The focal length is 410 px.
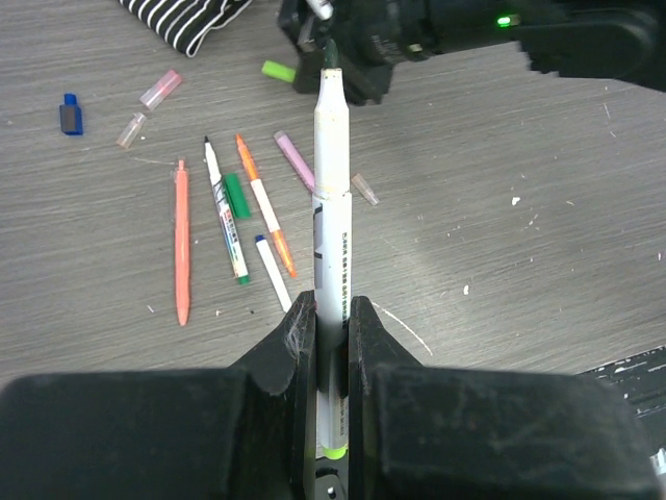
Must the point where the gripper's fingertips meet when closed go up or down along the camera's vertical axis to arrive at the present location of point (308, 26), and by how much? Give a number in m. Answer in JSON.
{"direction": "up", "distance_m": 0.153}

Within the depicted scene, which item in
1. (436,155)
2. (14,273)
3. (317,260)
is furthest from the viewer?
(436,155)

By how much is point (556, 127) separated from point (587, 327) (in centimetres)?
21.4

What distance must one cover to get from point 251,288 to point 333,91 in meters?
0.29

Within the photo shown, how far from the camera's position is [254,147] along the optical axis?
37.1 centimetres

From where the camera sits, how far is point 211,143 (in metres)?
0.36

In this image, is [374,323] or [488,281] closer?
[374,323]

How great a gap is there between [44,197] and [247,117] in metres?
0.18

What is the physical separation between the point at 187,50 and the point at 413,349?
1.109 feet

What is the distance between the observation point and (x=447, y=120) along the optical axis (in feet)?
1.33

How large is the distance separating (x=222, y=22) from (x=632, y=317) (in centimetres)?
51.2

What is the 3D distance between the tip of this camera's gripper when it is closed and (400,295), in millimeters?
251

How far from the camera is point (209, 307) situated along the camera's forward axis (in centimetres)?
35.9

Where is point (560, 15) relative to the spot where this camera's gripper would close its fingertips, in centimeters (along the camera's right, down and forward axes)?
(10.2, -12.0, 2.7)

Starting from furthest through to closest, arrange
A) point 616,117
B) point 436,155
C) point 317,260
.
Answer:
point 616,117, point 436,155, point 317,260

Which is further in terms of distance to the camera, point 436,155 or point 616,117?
point 616,117

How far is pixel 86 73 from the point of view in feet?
1.14

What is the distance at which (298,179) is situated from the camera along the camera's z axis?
0.38m

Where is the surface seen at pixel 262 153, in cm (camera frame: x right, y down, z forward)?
(-6.5, -8.9, 37.2)

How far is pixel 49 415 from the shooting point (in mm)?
33

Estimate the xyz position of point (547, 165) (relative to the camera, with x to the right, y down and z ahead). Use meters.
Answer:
(0.225, -0.091, 0.425)

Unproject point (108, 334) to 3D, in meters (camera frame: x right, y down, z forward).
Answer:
(-0.191, 0.071, 0.343)

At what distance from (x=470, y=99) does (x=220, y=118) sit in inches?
9.78

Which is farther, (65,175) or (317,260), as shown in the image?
(65,175)

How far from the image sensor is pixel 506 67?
0.42 meters

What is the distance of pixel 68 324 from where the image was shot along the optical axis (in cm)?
33.8

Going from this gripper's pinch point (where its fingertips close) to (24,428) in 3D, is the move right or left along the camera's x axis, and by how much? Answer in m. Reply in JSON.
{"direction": "left", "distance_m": 0.023}
